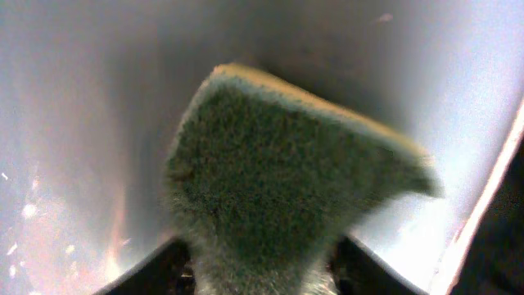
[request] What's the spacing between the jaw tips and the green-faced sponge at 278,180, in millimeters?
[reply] ~32 millimeters
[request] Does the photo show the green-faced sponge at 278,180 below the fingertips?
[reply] no
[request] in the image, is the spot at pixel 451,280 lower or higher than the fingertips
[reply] lower
